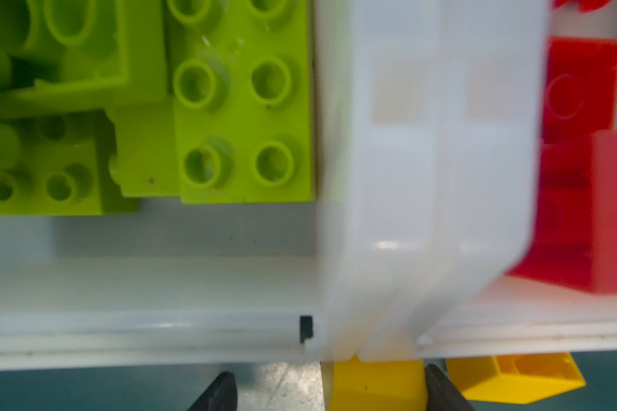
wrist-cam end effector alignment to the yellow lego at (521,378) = Right: 6.7 cm / up: 0.7 cm.
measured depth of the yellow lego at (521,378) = 8.8 cm.
